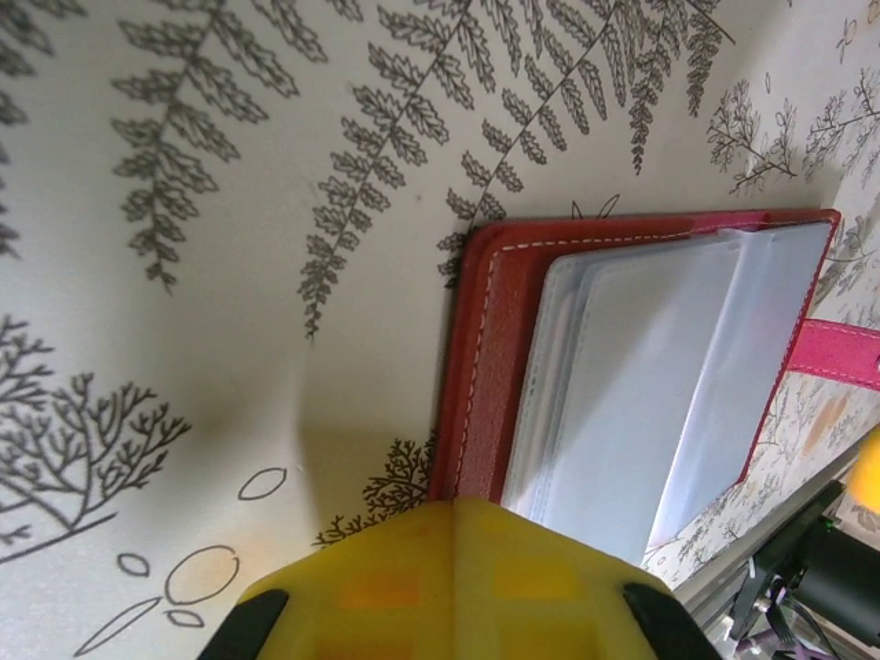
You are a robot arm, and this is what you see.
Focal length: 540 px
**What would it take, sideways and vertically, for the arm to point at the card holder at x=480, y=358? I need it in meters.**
right by 0.00 metres, then up by 0.03 metres

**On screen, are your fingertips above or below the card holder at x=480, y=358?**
below

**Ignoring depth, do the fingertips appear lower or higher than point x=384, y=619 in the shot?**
higher

